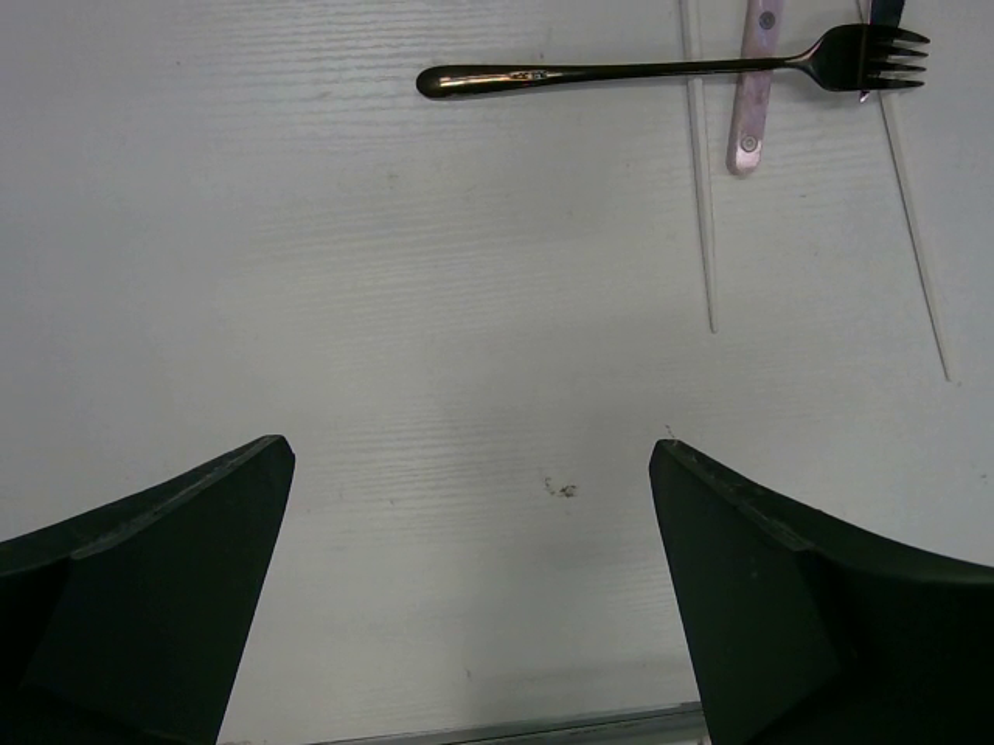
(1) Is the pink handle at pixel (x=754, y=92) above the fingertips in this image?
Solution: Yes.
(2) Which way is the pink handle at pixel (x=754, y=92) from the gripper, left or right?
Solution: Right, no doubt.
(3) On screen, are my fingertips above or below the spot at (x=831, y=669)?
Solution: In the image, the fingertips are above the spot at (x=831, y=669).
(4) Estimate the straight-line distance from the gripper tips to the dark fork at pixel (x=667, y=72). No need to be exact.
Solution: 18 centimetres, roughly.
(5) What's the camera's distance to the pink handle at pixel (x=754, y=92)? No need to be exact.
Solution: It's about 25 centimetres away.
